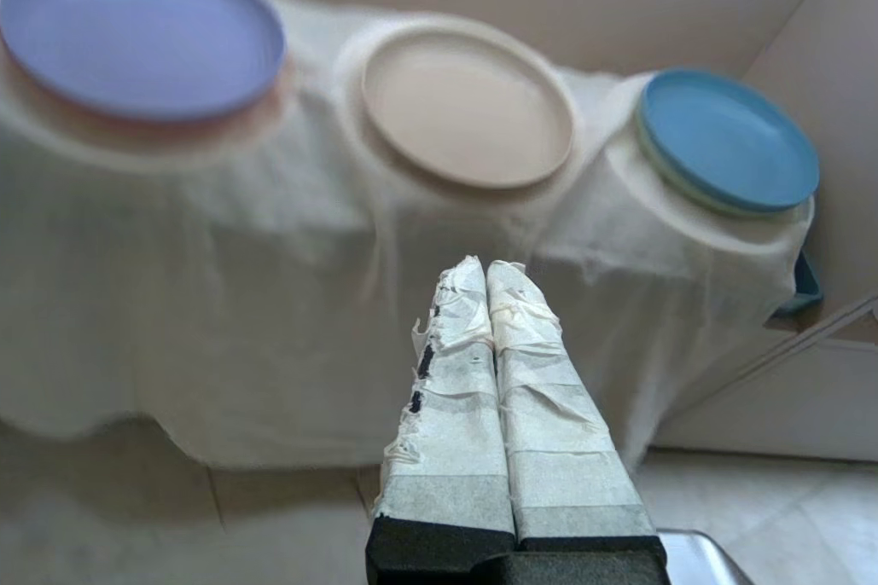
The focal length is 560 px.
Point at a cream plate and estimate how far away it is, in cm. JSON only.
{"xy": [466, 99], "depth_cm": 52.3}
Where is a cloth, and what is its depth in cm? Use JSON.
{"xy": [193, 265], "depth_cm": 43.6}
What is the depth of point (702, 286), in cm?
53.1
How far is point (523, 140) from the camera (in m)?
0.51
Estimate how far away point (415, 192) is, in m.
0.46
